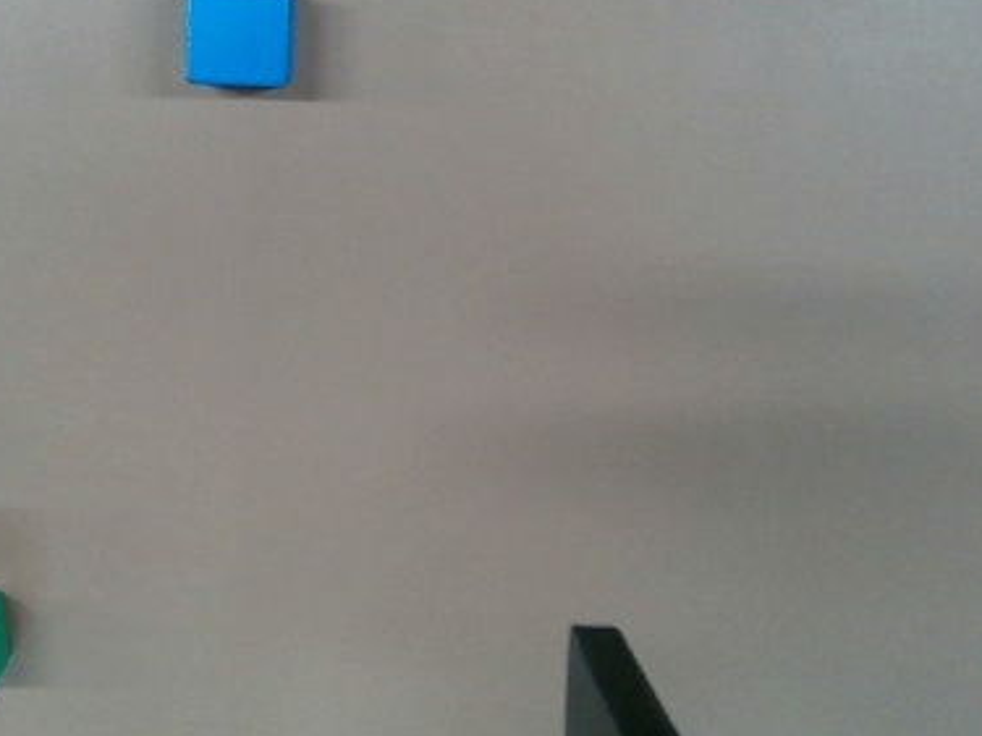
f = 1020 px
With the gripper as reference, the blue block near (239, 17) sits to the left.
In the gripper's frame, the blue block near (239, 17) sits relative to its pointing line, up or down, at 14.8 centimetres up.
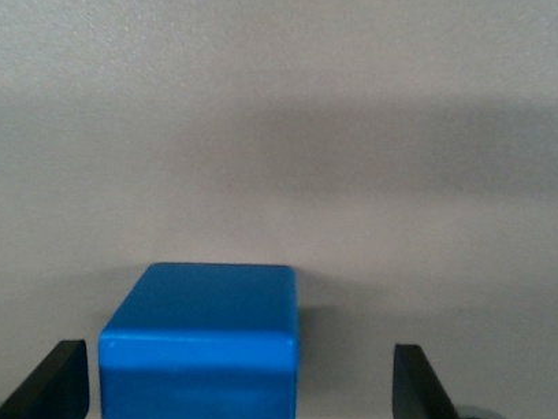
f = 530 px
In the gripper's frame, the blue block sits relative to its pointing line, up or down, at 2.1 centimetres up.
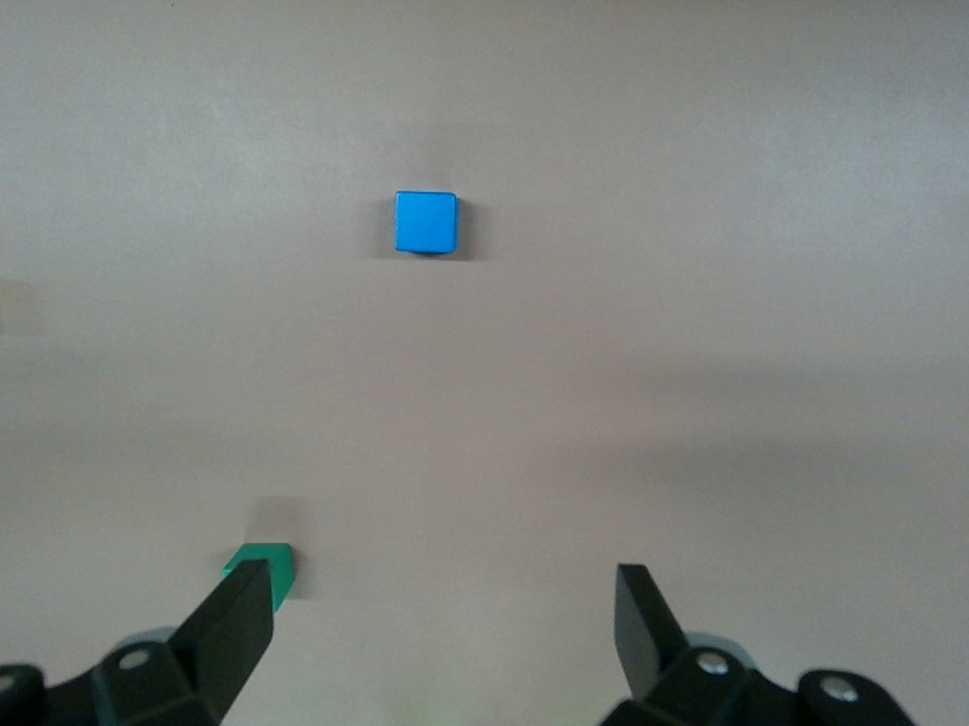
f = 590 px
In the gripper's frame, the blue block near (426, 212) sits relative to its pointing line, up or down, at 14.8 centimetres up.
